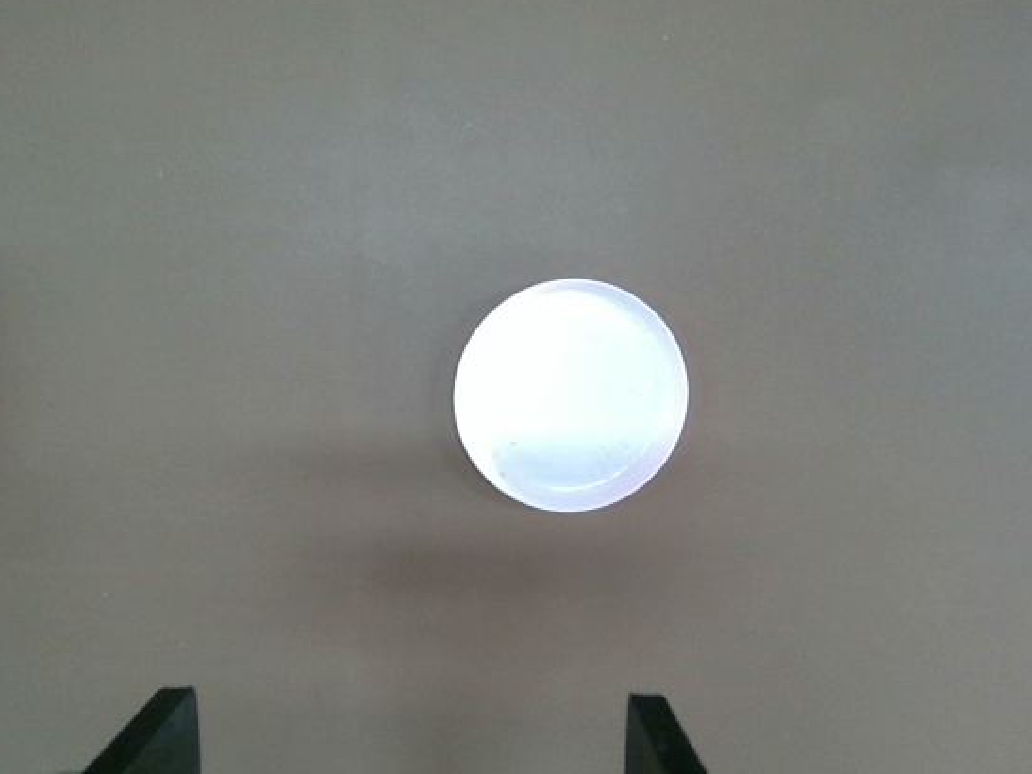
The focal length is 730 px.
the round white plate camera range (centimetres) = 59.0
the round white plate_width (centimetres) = 18.5
